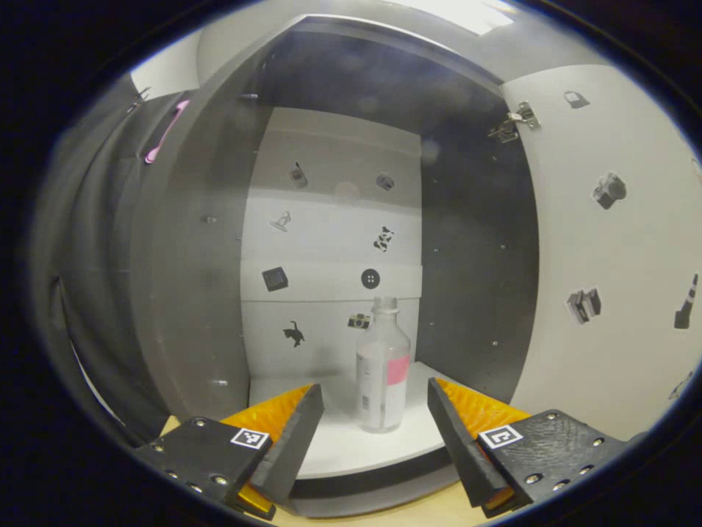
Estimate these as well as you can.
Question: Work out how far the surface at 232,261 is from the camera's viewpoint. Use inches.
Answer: 11.7 inches

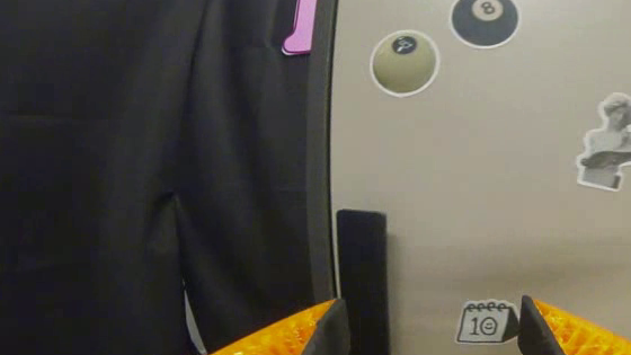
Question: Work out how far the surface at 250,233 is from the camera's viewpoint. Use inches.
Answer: 37.4 inches

